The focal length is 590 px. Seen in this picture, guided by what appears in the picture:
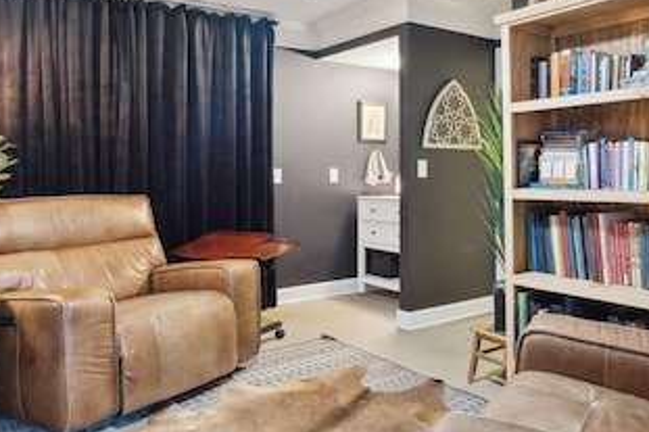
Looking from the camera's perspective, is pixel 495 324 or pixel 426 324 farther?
pixel 426 324

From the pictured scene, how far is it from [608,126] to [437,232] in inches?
73.6

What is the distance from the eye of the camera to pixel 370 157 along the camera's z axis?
5419 mm

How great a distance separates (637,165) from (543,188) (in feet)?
1.41

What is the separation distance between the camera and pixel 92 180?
4.16 meters

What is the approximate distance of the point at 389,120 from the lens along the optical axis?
18.0 feet

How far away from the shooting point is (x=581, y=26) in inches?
99.0

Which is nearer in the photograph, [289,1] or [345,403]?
[345,403]

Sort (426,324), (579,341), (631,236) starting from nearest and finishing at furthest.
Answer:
(579,341) → (631,236) → (426,324)

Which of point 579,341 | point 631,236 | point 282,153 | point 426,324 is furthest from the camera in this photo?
point 282,153

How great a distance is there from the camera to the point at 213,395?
3033mm

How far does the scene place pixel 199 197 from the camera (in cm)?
451

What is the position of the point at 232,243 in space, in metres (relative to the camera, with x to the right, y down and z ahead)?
(-0.56, 0.16, 4.01)

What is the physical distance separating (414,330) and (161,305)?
1.77 meters

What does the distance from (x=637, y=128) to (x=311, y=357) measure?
219 cm

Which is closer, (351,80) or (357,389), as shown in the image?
(357,389)

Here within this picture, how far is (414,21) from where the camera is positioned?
398 cm

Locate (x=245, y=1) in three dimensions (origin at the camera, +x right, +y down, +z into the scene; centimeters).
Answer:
(-54, -157, 438)

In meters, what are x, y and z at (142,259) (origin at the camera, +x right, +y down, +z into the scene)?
(-0.96, 0.23, 3.54)

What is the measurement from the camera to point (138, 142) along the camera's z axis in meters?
4.28

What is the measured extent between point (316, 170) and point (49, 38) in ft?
6.98

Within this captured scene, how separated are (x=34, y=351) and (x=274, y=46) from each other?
117 inches

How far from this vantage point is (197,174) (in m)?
4.50
